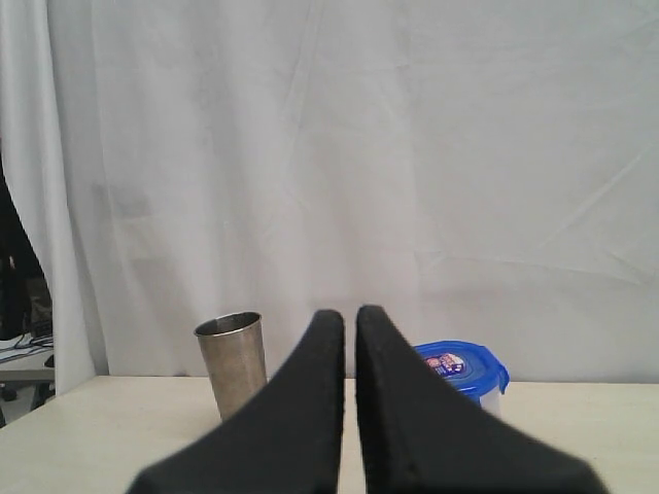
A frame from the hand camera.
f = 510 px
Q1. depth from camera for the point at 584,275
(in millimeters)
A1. 651

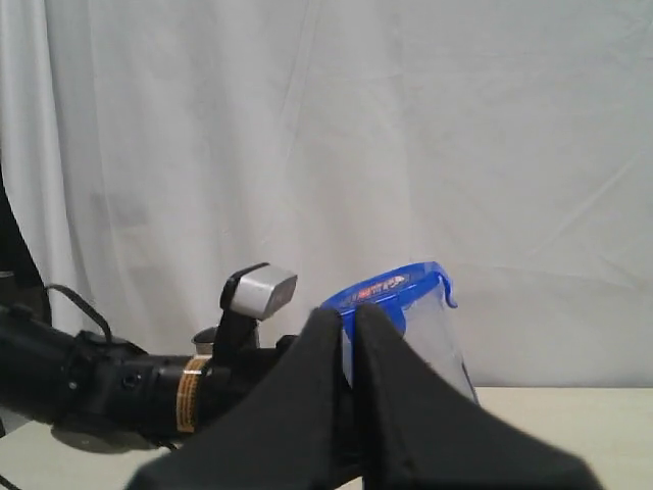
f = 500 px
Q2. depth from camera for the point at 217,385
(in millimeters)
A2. 321

